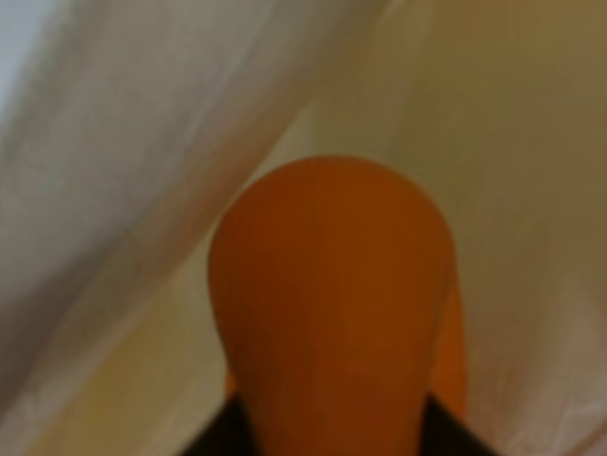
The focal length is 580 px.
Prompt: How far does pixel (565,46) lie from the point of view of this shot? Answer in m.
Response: 0.237 meters

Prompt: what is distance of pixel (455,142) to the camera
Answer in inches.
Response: 10.0 inches

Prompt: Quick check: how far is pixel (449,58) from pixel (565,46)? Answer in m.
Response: 0.046 meters

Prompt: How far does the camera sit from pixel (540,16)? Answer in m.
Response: 0.241 meters

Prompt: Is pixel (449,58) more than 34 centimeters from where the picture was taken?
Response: nope

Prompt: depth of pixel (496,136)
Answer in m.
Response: 0.247 meters

